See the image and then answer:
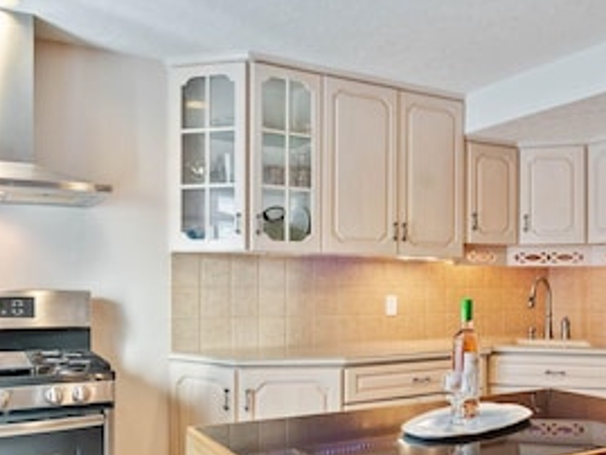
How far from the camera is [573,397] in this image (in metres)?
1.99

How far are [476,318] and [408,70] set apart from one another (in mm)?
1705

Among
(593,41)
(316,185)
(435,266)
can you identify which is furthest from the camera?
(435,266)

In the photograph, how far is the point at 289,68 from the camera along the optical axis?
3.44 meters

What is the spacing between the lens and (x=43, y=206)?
323 centimetres

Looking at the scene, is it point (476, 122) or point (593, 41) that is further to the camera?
point (476, 122)

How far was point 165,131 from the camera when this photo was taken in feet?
11.5

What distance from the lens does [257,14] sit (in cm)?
286

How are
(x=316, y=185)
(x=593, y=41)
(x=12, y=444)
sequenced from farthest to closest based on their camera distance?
1. (x=316, y=185)
2. (x=593, y=41)
3. (x=12, y=444)

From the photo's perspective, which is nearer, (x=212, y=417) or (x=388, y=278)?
(x=212, y=417)

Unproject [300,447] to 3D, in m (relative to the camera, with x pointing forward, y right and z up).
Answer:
(1.50, 0.00, -0.50)

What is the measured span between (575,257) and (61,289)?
2.80m

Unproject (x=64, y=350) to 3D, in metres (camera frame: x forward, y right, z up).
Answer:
(3.13, -1.06, -0.56)

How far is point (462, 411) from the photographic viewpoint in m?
1.67

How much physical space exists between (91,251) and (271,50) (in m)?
1.26

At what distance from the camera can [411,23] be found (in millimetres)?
2860

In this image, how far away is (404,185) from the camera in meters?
3.69

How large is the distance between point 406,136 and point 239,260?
1125 mm

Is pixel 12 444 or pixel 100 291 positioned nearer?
pixel 12 444

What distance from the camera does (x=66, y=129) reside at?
131 inches

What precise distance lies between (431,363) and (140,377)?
144 centimetres

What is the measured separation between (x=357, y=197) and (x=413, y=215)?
1.19 feet

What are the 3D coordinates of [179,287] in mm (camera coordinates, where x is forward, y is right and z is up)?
(3449, -603, -310)
